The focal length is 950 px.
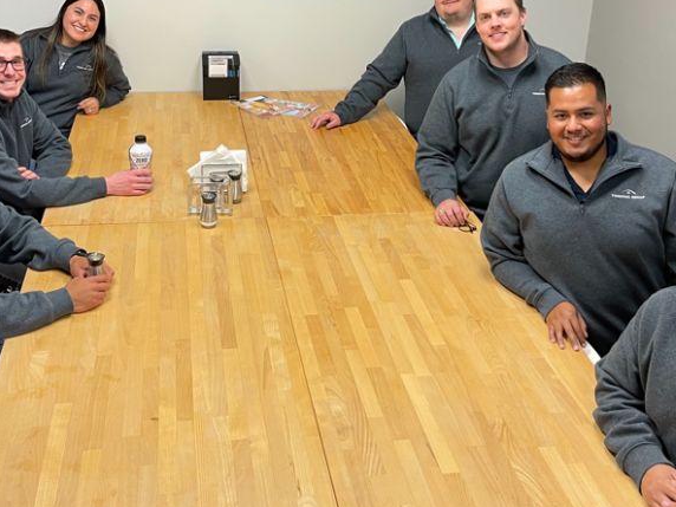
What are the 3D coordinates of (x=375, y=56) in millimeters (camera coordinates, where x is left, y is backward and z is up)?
(-217, -5507, 1148)

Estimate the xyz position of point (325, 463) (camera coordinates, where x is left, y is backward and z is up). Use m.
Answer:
(0.03, -2.28, -0.50)

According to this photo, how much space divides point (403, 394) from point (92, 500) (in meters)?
0.86

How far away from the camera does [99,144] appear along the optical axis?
4392 millimetres

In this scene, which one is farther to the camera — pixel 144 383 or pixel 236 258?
pixel 236 258

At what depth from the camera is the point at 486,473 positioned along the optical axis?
2263 mm

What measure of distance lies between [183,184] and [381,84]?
1357 millimetres

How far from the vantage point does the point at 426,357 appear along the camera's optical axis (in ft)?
8.95

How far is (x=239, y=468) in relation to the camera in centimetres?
226

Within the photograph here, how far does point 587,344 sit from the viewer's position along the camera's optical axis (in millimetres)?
2821

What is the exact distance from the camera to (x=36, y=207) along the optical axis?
12.1 feet

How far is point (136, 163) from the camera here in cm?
393

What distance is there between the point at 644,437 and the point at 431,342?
0.72 metres

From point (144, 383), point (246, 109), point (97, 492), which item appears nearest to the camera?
point (97, 492)

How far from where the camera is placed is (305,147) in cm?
441

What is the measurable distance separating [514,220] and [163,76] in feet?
9.39

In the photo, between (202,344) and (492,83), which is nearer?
(202,344)

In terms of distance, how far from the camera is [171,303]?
297 centimetres

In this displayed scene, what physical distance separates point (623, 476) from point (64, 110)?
3444 millimetres

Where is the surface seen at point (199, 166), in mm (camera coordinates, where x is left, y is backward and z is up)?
(553, -3775, 348)

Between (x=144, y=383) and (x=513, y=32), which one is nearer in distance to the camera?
(x=144, y=383)

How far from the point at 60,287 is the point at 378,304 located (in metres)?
1.01

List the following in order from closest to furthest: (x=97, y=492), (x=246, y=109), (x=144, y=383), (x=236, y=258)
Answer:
(x=97, y=492)
(x=144, y=383)
(x=236, y=258)
(x=246, y=109)
